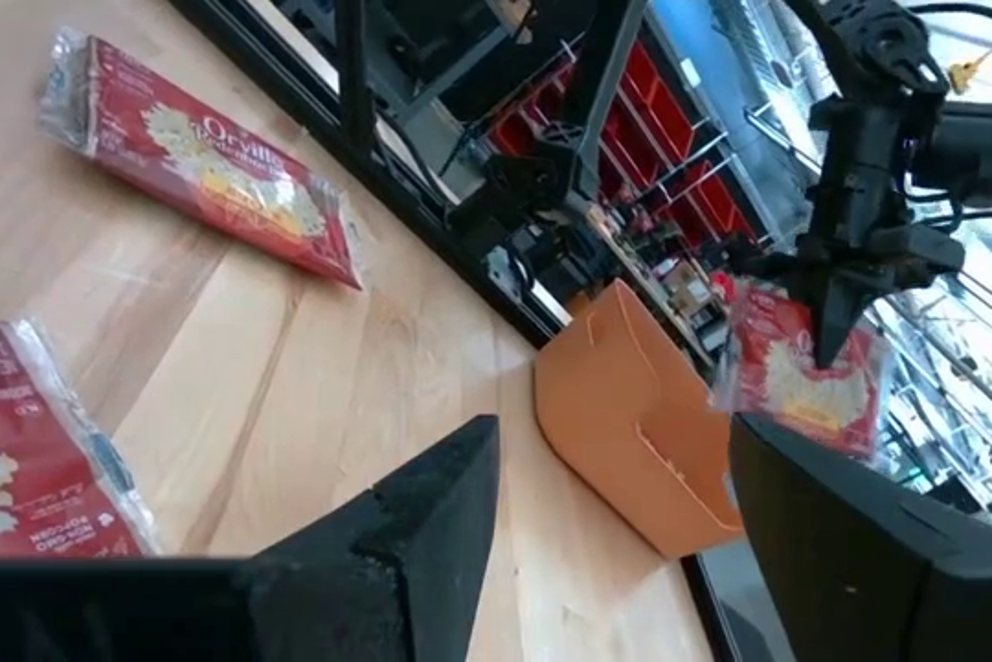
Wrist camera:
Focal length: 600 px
(1) in my own camera frame should I move up or down so I'm pointing straight at the red popcorn bag at (122,116)
Solution: Up.
(2) Tell me the sideways distance I'd have to cover to line up with the red popcorn bag at (122,116). Round it.
Solution: 0.22 metres to the left.
(3) i need the depth for the red popcorn bag at (122,116)
Round it.
Solution: 0.28 metres.
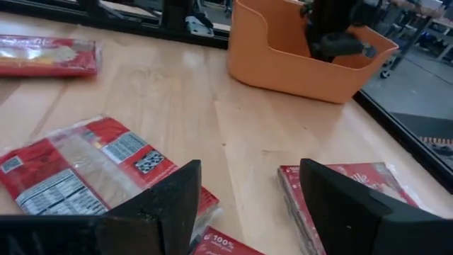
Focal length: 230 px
(4) in my own camera frame should I move up or down so I'm pointing straight at the orange basket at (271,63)
Solution: Up.
(5) Tell me the sideways distance I'd have to cover to line up with the orange basket. Round it.
Solution: 0.06 metres to the right.
(6) i need the depth for the orange basket
Round it.
Solution: 0.36 metres.
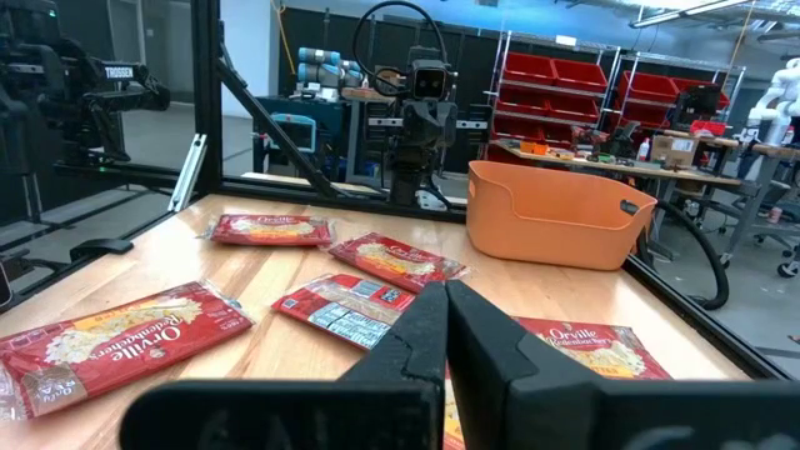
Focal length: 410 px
(7) in my own camera frame should I move up or down so I'm pointing straight at the red popcorn bag at (73,358)
Solution: Down.
(8) Tell me the sideways distance I'd have to cover to line up with the red popcorn bag at (73,358). Round it.
Solution: 0.25 metres to the left.
(9) i need the depth for the red popcorn bag at (73,358)
Round it.
Solution: 0.29 metres.
